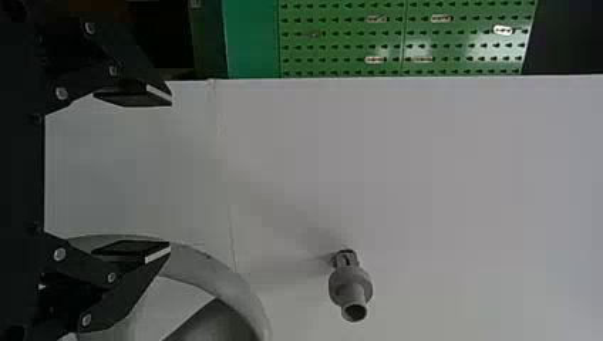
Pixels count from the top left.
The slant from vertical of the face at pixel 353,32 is 89°.
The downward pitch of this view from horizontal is 68°.
